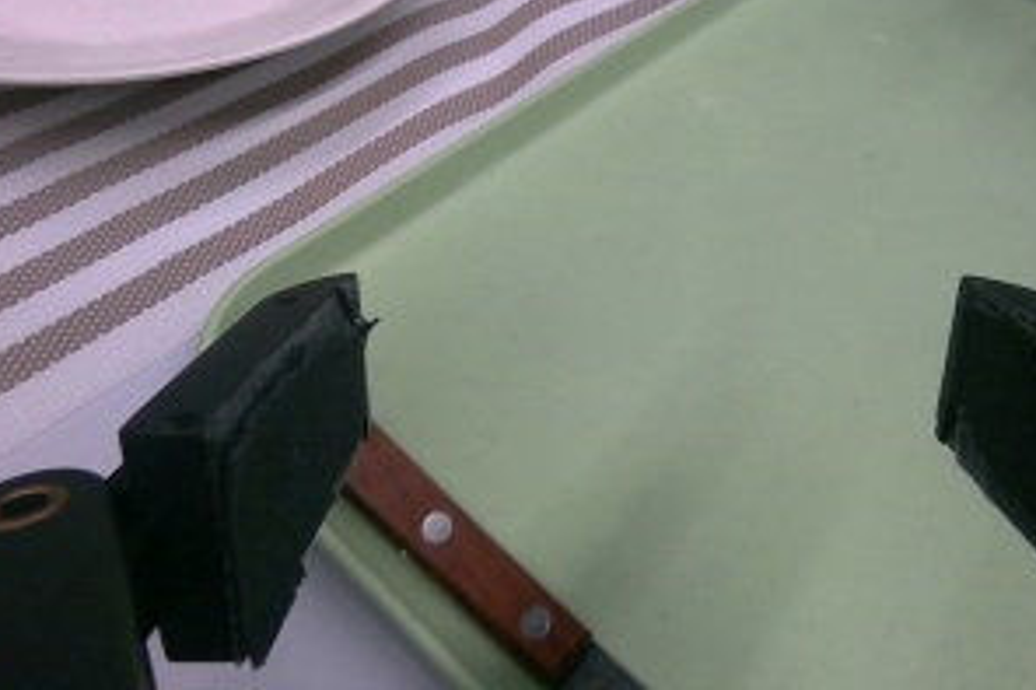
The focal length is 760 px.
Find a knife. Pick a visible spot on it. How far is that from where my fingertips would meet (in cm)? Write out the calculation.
Where the fingertips would meet: pixel (653, 320), depth ≈ 11.4 cm
Knife: pixel (460, 548), depth ≈ 16.0 cm
Forward = object depth - fingertip depth = 16.0 - 11.4 = 4.6 cm
Right of the fingertips ≈ -3.7 cm
Down from the fingertips ≈ 5.1 cm
Straight-line distance = sqrt(forward^2 + right^2 + down^2) = sqrt(4.6^2 + (-3.7)^2 + 5.1^2) = 7.8 cm
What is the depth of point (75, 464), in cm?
16.8
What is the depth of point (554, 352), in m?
0.202
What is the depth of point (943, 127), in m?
0.286
